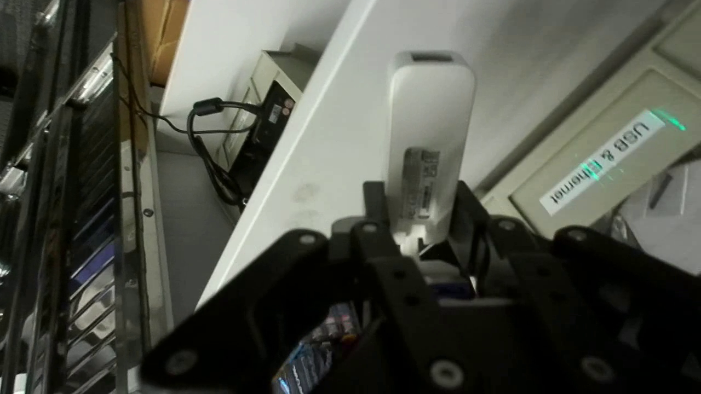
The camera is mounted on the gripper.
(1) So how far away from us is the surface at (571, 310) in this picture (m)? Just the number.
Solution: 0.083
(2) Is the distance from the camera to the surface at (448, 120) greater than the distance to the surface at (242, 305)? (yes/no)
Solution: Yes.
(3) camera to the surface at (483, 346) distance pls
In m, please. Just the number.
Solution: 0.082
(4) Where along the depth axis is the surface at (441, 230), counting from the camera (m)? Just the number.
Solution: 0.159
